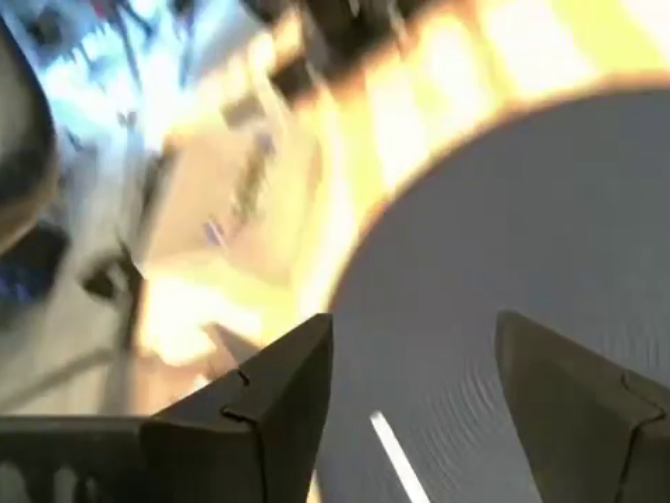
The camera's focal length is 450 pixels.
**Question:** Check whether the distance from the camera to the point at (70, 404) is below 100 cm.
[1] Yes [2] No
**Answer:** [2]

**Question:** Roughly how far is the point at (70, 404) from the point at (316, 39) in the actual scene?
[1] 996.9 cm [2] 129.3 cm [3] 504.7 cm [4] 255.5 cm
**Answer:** [4]

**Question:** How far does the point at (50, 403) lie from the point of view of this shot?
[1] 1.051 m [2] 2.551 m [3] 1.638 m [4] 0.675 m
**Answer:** [2]

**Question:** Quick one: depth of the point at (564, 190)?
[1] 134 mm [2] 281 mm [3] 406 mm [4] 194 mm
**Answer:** [2]

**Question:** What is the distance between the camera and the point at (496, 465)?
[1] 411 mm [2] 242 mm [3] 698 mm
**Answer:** [2]

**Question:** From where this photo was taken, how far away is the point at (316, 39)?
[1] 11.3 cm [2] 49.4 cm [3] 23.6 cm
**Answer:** [2]

